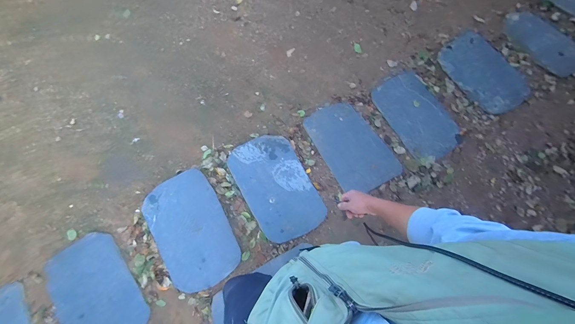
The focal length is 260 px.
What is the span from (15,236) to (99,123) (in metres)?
0.772

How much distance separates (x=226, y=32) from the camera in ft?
6.336

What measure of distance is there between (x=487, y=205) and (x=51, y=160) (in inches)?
106.95

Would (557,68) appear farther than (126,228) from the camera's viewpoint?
Yes

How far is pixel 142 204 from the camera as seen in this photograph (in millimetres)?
1531

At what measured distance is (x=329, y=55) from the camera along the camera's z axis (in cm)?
190.9

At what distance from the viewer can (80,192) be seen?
1.546m

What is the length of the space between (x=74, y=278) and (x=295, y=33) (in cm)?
210.4

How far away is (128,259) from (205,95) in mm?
1098

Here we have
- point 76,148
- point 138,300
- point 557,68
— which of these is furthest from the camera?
point 557,68

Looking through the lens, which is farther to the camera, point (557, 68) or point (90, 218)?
point (557, 68)

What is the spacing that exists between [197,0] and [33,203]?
5.848 ft

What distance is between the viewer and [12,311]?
53.98 inches

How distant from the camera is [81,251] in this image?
145.7 cm

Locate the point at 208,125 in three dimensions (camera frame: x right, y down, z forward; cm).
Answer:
(-52.3, -23.7, 169.5)

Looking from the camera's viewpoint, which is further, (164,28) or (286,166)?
(164,28)

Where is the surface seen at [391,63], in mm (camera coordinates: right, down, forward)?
(774, -729, 1911)

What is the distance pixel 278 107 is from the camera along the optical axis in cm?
176.1

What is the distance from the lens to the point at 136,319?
1366mm

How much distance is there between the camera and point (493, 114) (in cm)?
175.2

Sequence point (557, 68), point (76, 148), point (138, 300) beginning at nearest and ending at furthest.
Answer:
point (138, 300) < point (76, 148) < point (557, 68)

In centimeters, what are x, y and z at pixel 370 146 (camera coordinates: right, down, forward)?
(52.9, -9.9, 164.3)

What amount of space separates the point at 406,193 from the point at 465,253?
1410mm
